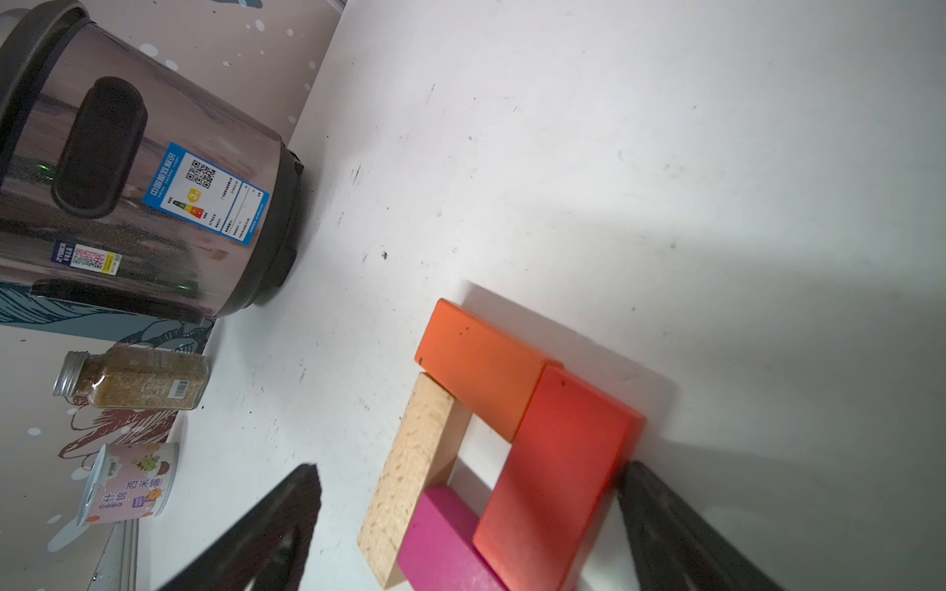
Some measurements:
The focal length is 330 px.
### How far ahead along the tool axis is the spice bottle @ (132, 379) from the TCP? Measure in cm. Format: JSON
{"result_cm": 20.7}

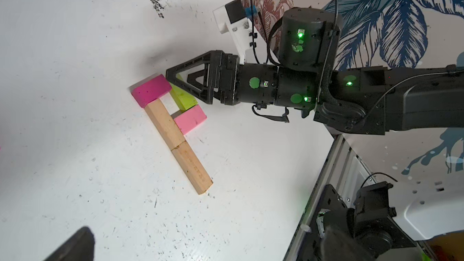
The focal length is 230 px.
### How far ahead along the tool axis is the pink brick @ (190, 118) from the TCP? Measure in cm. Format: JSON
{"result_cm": 27.2}

